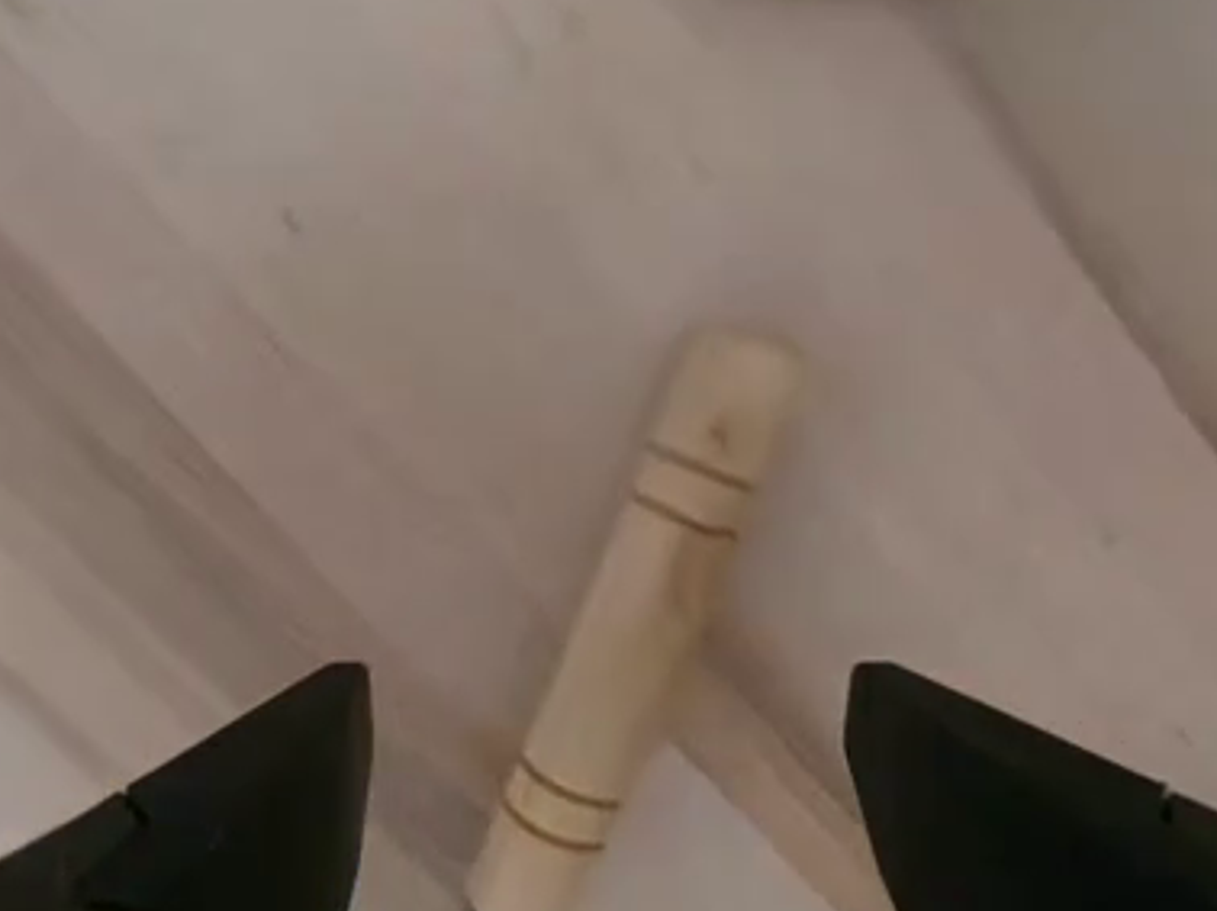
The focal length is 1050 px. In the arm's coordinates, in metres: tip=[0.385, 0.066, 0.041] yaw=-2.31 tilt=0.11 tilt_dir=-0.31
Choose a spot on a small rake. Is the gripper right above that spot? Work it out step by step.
Small rake: at (590, 790)
Where the gripper would land: (608, 597)
Gap right in the image ≈ -0.003 m
Gap up in the image ≈ -0.027 m
Image right, in the arm's axes = (cos(yaw), sin(yaw)) = (cos(-2.31), sin(-2.31)) = (-0.674, -0.739)
Image up, in the arm's axes = (-sin(yaw), cos(yaw)) = (0.739, -0.674)
Move = gap right × image right + gap up × image up = -0.003 × (-0.674, -0.739) + (-0.027) × (0.739, -0.674) = (-0.018, 0.020) m
Target = tip + move = (0.385, 0.066) + (-0.018, 0.020) = (0.367, 0.086) m
Distance to move = √((-0.018)² + 0.020²) = 0.027 m
Lined up (within 0.02 m)? 0.027 ≥ 0.02, so no
